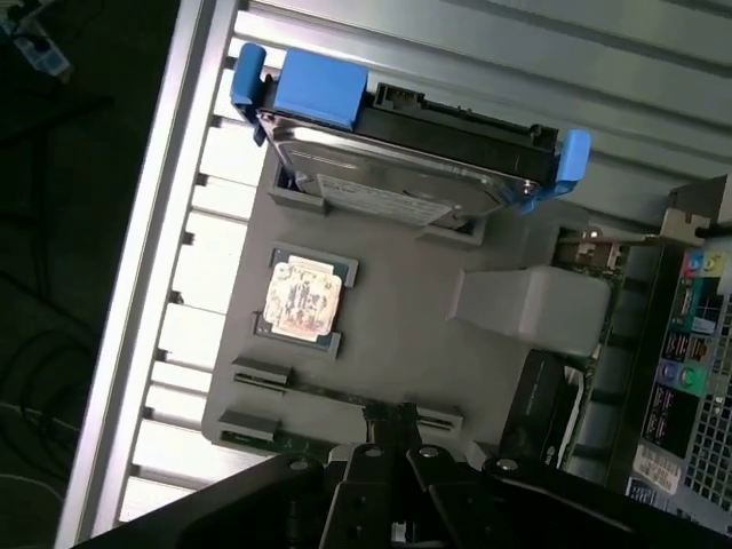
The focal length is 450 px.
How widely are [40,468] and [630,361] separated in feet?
4.49

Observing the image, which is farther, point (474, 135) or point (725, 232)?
point (725, 232)

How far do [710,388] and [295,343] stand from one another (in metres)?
0.24

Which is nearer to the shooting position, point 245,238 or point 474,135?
point 474,135

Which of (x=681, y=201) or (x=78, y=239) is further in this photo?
(x=78, y=239)

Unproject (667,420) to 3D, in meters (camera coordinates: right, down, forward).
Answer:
(0.185, 0.086, 0.272)

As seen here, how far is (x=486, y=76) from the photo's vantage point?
0.997 feet

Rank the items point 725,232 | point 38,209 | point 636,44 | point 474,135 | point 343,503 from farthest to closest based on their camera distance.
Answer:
1. point 38,209
2. point 636,44
3. point 725,232
4. point 474,135
5. point 343,503

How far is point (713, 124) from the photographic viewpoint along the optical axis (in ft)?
1.02

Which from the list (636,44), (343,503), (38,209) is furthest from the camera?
(38,209)

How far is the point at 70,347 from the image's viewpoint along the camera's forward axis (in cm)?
110.5

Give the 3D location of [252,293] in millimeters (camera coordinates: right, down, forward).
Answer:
(-73, 9, 291)

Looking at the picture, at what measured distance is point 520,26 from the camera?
0.30 meters

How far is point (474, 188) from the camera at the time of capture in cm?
15.5

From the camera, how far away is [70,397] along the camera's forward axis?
43.87 inches

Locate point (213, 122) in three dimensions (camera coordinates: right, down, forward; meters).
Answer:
(-0.100, -0.104, 0.297)

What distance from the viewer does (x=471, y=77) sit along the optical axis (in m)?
0.30

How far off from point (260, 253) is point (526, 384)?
18.2 cm

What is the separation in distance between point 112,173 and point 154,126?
948 mm

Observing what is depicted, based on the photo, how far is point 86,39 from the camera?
3.619 feet

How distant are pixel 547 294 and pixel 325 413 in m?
0.18

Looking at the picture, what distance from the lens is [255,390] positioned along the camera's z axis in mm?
291

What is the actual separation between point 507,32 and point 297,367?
0.870 ft
